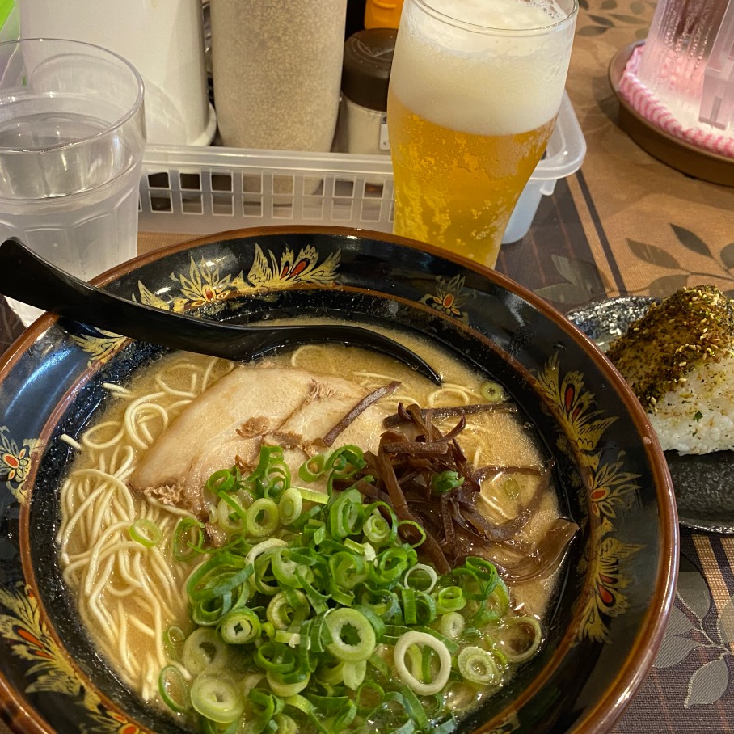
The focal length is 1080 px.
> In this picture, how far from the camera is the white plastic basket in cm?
51.6
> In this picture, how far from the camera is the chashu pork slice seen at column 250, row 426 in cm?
40.5
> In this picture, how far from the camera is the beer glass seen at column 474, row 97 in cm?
42.3
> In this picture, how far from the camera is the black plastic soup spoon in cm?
40.5
